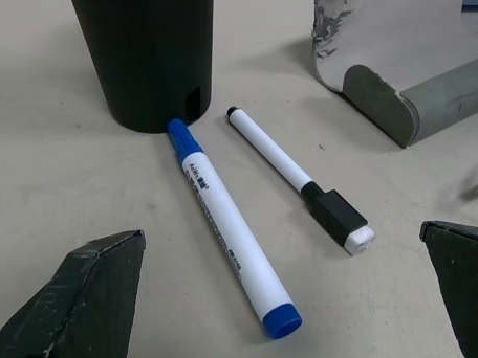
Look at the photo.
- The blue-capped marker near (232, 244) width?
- 0.5 inches
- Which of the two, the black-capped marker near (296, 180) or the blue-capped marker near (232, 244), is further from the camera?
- the black-capped marker
